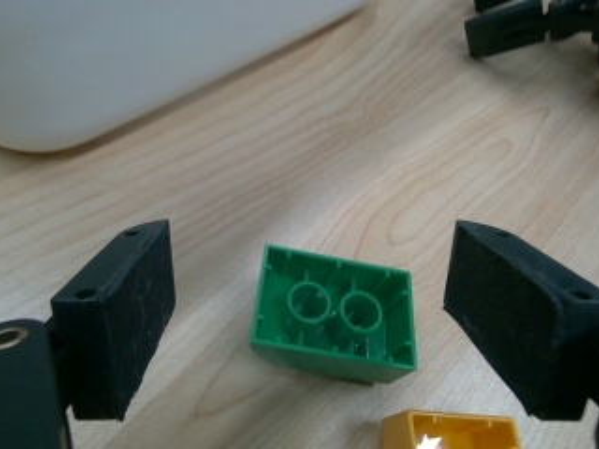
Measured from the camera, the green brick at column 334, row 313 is 4.3 in away.
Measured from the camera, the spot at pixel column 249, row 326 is 5.4 in away.
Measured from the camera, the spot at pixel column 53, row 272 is 5.1 in away.
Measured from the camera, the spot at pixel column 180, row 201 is 6.1 in away.
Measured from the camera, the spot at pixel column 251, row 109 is 7.6 in away.
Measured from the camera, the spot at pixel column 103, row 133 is 6.5 in away.
